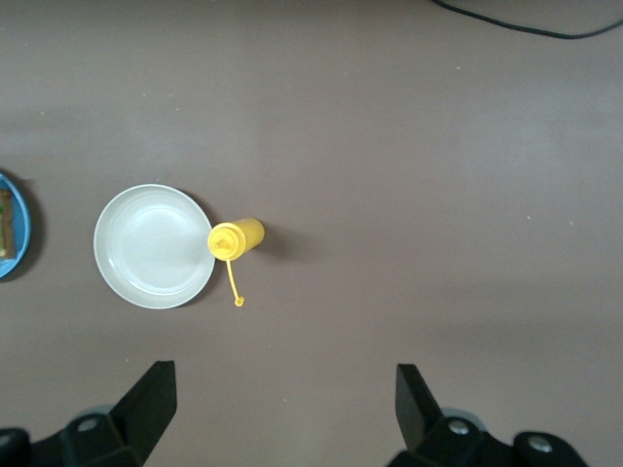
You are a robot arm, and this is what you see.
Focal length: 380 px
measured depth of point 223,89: 57.9 cm
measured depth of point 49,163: 61.2 cm
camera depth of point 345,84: 56.6 cm
